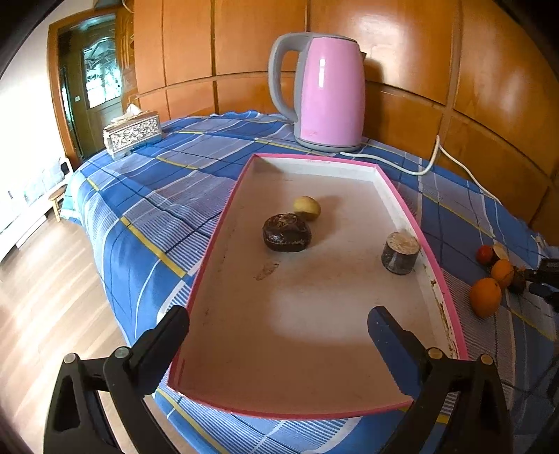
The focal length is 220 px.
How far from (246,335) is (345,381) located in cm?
7.6

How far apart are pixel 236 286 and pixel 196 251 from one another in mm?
60

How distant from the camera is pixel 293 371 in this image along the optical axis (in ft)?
0.399

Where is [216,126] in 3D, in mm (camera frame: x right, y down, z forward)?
(-185, -350, 560)

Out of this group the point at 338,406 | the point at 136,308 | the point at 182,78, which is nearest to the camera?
the point at 338,406

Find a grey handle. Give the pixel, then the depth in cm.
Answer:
(277, 74), 30.5 cm

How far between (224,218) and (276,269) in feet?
0.219

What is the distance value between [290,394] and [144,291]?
0.162 meters

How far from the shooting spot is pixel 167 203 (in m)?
0.264

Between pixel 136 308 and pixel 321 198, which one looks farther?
pixel 321 198

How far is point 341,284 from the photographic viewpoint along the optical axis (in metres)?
0.171

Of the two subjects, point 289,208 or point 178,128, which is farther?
point 178,128

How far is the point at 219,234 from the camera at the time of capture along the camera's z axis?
18.1 cm

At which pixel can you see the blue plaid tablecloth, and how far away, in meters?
(168, 182), 0.314 meters

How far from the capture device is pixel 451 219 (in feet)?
0.835

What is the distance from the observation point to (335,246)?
0.202 meters

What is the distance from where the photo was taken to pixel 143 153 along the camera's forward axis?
44.9 cm

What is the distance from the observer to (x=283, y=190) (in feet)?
0.901

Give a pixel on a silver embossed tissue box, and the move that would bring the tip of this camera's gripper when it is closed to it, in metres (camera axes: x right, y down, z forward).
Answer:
(135, 134), offset (-0.400, -0.339, 0.318)

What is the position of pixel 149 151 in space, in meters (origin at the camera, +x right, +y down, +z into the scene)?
(-0.340, -0.244, 0.457)
